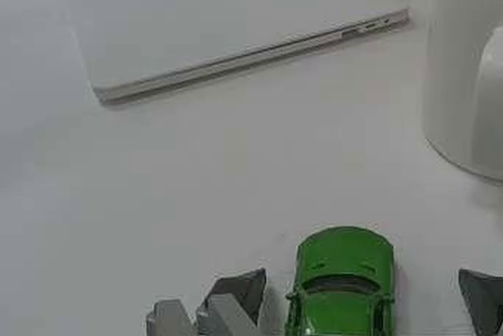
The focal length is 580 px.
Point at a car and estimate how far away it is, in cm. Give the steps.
Location: (343, 287)
Opposite edges: (294, 281), (392, 283)
Span in the image = sqrt((392 - 294)^2 + (283 - 281)^2) = 98 px
Physical span ≈ 3.5 cm
Distance from the camera = focal length * physical span / span in the image = 580 * 3.5 / 98 = 20.7 cm
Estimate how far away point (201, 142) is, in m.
0.306
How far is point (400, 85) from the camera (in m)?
0.341
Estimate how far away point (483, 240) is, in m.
0.243
